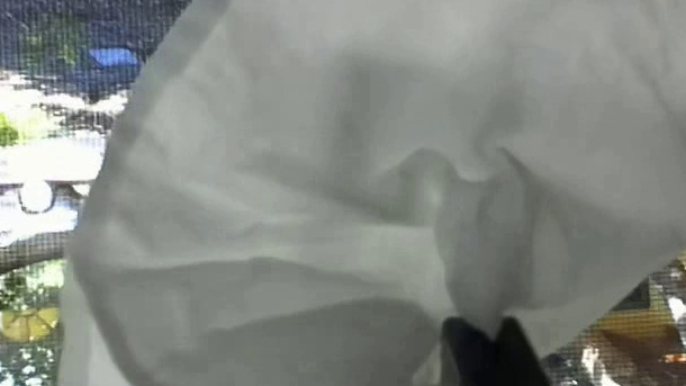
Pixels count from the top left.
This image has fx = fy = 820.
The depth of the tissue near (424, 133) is 6.5 in.
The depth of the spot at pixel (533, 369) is 5.5 in.
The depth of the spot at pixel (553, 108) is 6.3 in.
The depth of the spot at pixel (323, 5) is 6.6 in.
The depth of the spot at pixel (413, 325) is 6.5 in.
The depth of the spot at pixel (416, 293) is 6.5 in.
